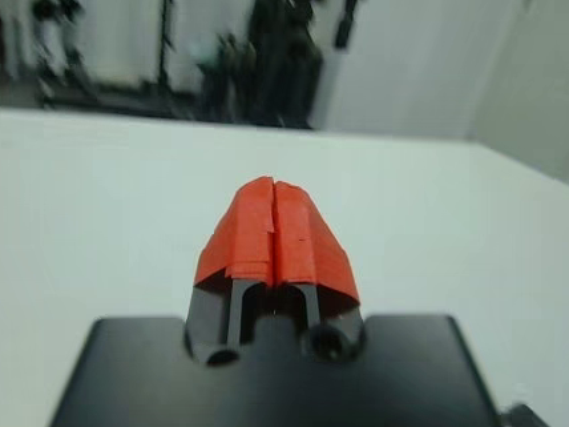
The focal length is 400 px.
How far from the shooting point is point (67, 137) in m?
0.47

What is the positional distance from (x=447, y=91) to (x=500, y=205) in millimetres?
2236

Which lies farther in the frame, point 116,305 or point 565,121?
point 565,121

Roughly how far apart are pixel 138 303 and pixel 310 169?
1.109ft

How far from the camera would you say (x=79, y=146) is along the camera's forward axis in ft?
1.48

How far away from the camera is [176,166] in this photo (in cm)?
45.9

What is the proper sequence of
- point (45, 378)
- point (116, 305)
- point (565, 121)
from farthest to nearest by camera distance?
point (565, 121) > point (116, 305) > point (45, 378)

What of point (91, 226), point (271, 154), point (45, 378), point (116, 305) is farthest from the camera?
point (271, 154)

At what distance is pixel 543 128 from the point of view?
2.29 metres

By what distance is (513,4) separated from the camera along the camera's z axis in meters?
2.41

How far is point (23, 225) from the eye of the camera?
30.1cm

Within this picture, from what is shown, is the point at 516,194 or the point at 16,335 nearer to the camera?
the point at 16,335

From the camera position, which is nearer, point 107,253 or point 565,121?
point 107,253

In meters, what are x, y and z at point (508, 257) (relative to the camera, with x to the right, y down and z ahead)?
(0.239, 0.047, 0.431)

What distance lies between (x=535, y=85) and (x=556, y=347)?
2.51 m

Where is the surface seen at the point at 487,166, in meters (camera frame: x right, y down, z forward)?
(0.378, -0.086, 0.759)

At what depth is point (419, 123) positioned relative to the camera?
2.62m

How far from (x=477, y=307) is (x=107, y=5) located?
2977 millimetres

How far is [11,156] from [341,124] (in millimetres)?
2276

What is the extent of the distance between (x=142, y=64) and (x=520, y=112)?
2.45 m

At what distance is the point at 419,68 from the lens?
8.036ft

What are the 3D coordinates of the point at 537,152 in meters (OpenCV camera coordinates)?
(1.435, -0.345, 2.312)

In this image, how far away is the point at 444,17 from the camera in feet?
7.72
